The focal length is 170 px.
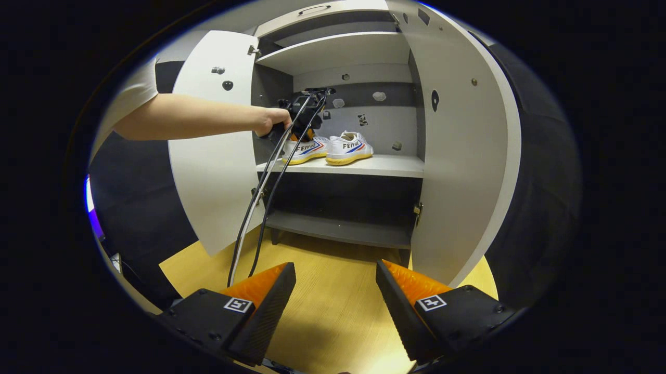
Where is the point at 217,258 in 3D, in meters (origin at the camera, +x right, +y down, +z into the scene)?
(-0.431, 0.282, 0.452)

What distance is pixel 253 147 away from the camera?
44.8 centimetres

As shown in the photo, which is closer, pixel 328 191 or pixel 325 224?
pixel 325 224

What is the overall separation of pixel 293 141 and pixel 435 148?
0.34 meters

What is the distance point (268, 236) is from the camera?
61.6cm

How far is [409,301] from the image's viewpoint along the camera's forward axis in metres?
0.07

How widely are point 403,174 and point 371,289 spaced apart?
34.0 cm

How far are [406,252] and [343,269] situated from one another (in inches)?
7.50

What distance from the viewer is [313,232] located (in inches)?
17.59

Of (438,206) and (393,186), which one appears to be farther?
(393,186)

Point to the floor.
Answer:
[333, 322]

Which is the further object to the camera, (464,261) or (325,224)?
(325,224)

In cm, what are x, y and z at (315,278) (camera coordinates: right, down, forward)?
(-5.3, 28.1, 40.9)

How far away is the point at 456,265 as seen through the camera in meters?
0.12

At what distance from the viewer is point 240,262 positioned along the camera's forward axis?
1.479ft

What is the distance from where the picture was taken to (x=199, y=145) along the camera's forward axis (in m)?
0.27

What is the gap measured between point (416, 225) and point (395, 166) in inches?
6.28

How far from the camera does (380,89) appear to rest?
480 millimetres
